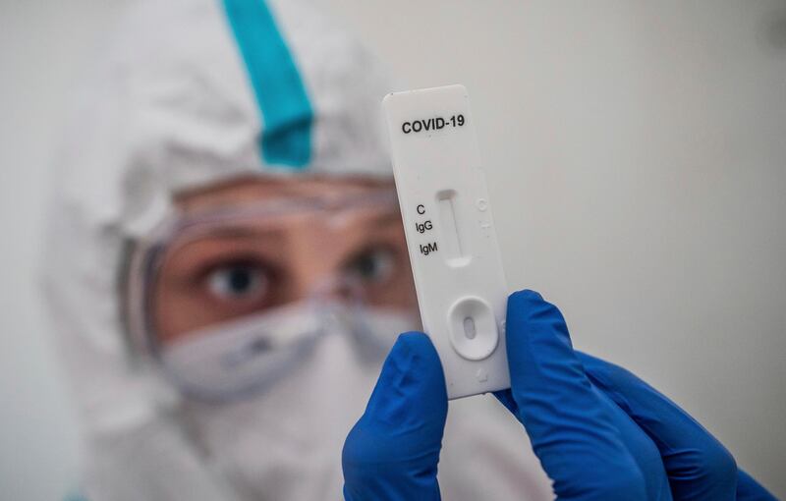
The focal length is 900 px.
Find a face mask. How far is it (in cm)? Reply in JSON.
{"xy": [271, 348], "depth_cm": 44.0}
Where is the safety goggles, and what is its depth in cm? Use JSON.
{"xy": [264, 285], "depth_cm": 44.5}
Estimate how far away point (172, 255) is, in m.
0.436
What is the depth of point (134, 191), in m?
0.425
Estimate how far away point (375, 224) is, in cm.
46.6
